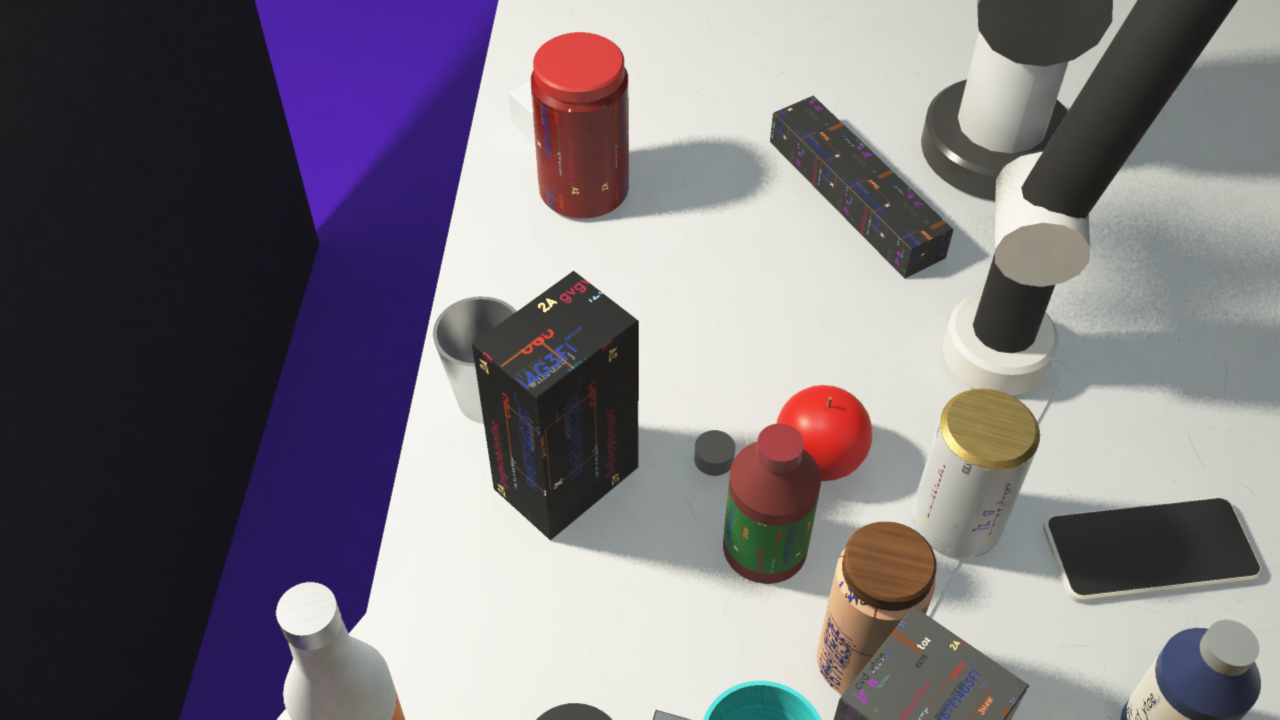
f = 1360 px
(1) Compute the depth of the phone at column 1151, row 549 in camera coordinates.
(1) 98 cm (2) 53 cm
Solution: 1
(2) Depth order question: does the jar at column 872, row 596 come after the spot at column 702, row 460 going away from the camera?
(1) No (2) Yes
Solution: 1
(3) Estimate depth: the box at column 860, row 186.
(1) 82 cm (2) 231 cm (3) 164 cm (4) 116 cm
Solution: 4
(4) Range to the spot at column 1048, row 275?
(1) 96 cm (2) 45 cm
Solution: 1
(5) Tell me the distance between the camera and the spot at column 288, row 65.
(1) 1778 cm (2) 457 cm (3) 901 cm (4) 231 cm
Solution: 4
